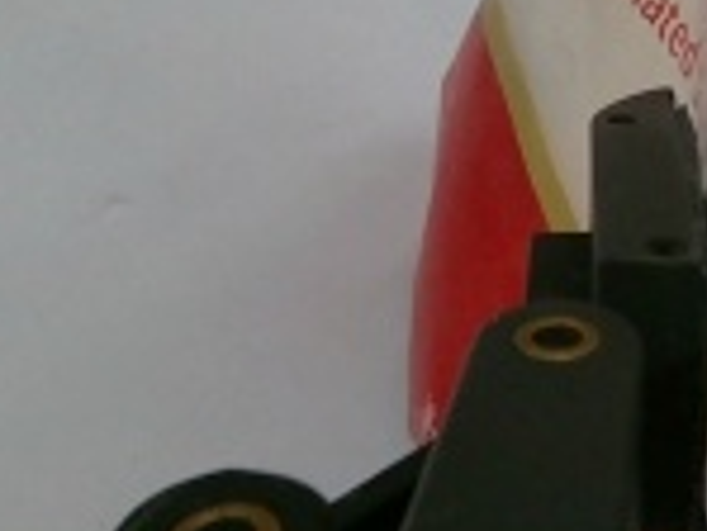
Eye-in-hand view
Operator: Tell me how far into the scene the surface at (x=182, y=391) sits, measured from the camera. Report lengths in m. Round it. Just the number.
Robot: 0.19
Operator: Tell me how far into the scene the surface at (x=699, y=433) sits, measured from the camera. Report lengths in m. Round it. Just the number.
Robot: 0.08
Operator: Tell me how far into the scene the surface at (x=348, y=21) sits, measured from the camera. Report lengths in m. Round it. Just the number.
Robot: 0.22
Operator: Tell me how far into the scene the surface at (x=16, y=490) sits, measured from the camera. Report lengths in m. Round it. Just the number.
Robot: 0.18
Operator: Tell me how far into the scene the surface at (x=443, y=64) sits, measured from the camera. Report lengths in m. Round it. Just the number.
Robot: 0.22
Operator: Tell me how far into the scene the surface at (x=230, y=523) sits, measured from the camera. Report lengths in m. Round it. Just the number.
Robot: 0.07
